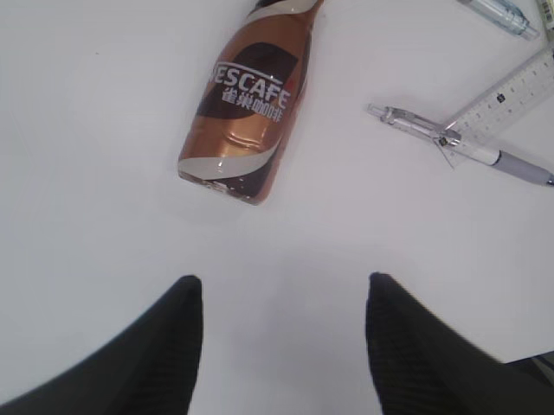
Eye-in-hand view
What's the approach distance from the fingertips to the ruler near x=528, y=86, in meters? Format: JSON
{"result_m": 0.201}
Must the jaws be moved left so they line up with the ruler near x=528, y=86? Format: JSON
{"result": false}
